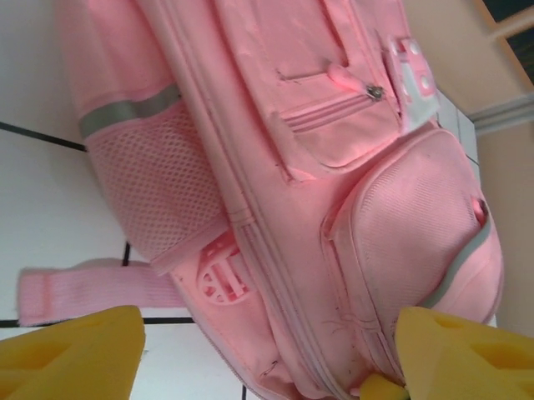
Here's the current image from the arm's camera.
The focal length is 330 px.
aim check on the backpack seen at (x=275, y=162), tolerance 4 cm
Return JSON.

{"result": true}

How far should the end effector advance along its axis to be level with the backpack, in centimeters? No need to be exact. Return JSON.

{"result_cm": 8}

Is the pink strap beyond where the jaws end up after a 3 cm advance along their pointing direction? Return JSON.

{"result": true}

